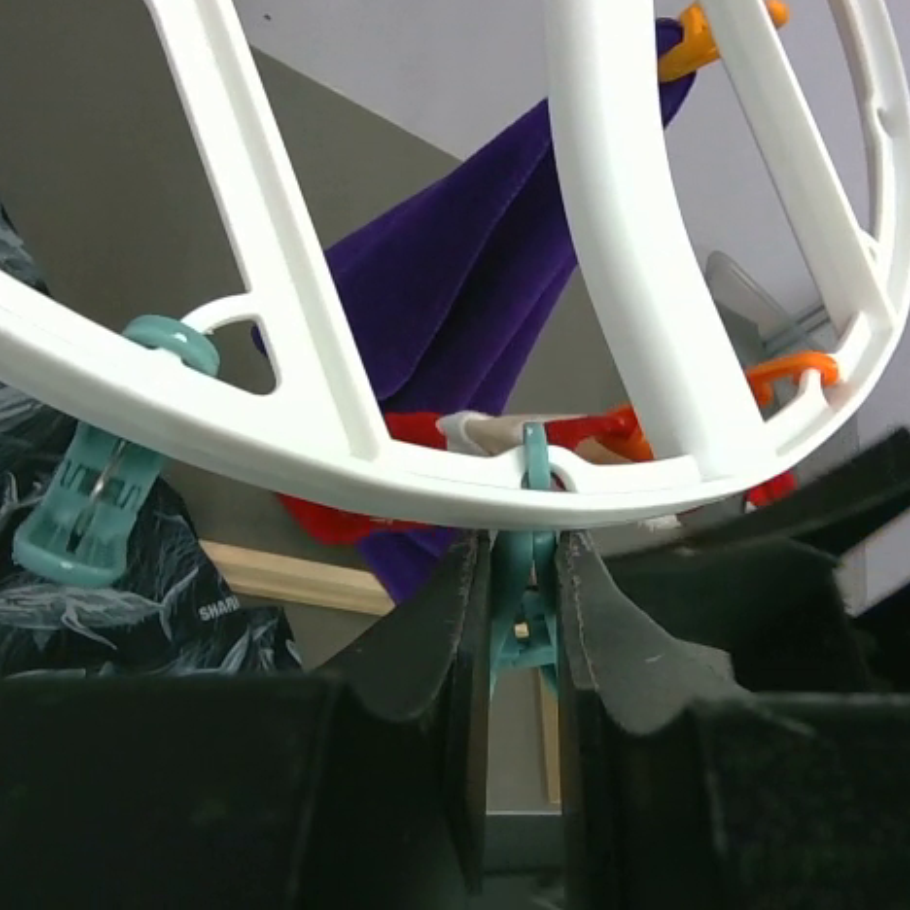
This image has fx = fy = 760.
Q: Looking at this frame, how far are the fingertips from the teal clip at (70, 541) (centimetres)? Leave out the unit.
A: 7.7
